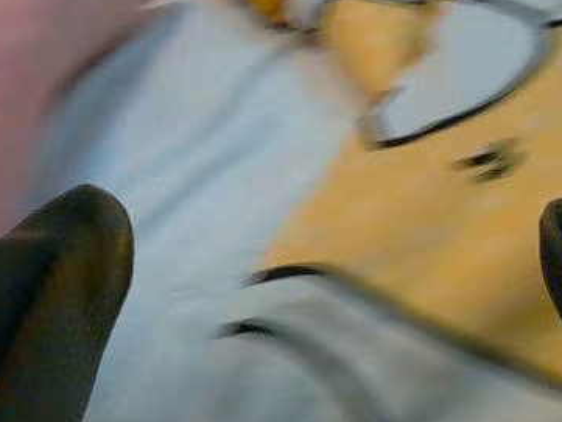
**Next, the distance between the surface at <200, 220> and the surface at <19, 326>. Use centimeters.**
23.8 cm

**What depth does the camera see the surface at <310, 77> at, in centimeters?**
39.3 cm

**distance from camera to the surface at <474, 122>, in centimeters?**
26.5 cm

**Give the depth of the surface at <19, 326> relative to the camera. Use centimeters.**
6.6 cm

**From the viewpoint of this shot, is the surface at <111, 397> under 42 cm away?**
Yes

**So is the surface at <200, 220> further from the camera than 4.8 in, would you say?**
Yes

